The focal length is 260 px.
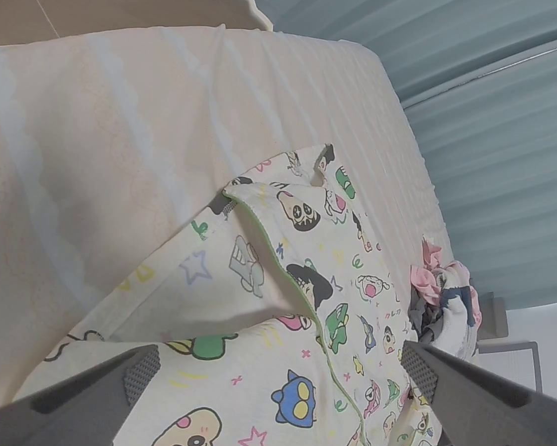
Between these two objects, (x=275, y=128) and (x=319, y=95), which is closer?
(x=275, y=128)

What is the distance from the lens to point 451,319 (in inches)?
17.45

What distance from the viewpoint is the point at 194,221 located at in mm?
168

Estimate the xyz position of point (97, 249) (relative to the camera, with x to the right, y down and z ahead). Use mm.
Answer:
(-95, 14, 119)

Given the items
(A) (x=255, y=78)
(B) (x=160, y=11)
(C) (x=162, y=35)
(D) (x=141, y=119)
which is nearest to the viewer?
(D) (x=141, y=119)

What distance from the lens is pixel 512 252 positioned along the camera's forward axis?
4.116 feet

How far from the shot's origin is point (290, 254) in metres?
0.202

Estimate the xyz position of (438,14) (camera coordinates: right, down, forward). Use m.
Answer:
(0.684, -0.885, 0.794)

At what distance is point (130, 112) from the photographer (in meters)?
0.149

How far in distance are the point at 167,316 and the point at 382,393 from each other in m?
0.297

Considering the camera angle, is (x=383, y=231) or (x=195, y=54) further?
(x=383, y=231)

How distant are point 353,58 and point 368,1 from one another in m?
0.629

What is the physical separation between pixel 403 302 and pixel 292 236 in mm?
337

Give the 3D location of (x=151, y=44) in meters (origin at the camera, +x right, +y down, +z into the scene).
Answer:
(-0.105, -0.149, 0.175)

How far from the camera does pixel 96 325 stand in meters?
0.108

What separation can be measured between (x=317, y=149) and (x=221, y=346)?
26.7 centimetres

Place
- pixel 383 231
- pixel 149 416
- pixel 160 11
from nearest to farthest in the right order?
pixel 149 416 → pixel 383 231 → pixel 160 11

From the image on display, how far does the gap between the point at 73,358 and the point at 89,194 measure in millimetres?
84

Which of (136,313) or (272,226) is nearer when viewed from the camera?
(136,313)

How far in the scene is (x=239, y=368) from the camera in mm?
144

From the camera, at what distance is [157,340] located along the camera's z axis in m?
0.129

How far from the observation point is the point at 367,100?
0.587 metres

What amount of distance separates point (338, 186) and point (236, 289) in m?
0.211
